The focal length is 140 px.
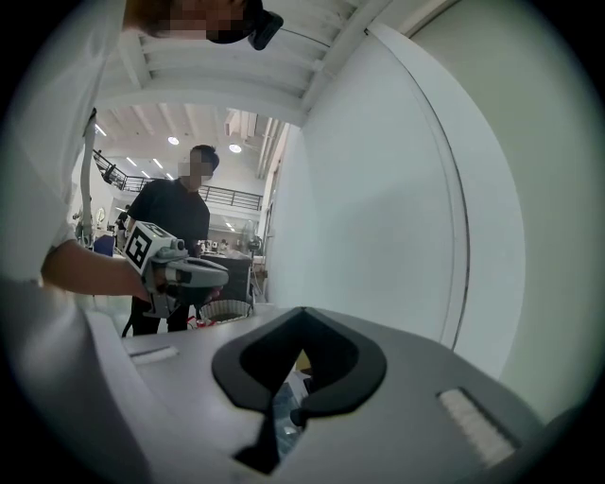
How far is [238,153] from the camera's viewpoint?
5241 mm

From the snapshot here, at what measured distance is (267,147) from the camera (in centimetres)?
469.4

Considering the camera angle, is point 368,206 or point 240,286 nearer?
point 368,206

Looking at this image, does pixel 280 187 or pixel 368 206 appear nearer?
pixel 368 206

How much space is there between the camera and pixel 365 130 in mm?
456

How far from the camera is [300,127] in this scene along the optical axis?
1.379m

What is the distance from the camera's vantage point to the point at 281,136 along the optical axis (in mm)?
3816

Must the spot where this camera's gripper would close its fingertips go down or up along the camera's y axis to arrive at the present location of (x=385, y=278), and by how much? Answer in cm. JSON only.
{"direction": "down", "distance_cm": 4.4}

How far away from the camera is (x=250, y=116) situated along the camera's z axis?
356.6 centimetres

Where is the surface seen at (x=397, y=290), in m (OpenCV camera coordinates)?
(0.214, 0.116, 0.280)

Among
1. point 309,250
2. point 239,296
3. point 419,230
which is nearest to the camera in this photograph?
point 419,230

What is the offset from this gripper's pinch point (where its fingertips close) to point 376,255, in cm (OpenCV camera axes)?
(20.6, -0.9, 25.3)

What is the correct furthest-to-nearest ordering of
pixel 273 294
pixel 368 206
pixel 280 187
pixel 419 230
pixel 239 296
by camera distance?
pixel 280 187
pixel 273 294
pixel 239 296
pixel 368 206
pixel 419 230

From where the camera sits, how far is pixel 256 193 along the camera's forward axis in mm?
5638

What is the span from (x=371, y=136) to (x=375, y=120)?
0.235ft

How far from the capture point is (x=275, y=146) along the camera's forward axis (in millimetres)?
4323

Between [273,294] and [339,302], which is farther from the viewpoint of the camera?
[273,294]

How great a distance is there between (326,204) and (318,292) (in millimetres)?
419

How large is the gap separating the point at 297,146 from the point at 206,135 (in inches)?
221.56

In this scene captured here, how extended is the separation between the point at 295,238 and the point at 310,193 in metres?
0.351

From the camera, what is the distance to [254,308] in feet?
3.472

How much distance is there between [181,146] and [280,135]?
14.743 feet

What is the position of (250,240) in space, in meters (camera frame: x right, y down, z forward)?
(-0.867, 0.018, 2.305)

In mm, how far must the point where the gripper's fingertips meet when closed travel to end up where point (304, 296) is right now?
689

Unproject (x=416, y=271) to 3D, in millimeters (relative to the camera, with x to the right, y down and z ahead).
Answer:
(235, 67, 247)

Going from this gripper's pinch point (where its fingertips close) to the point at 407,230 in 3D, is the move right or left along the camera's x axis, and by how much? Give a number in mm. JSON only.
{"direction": "right", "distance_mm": 246}

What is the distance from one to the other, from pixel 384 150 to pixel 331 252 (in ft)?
1.370
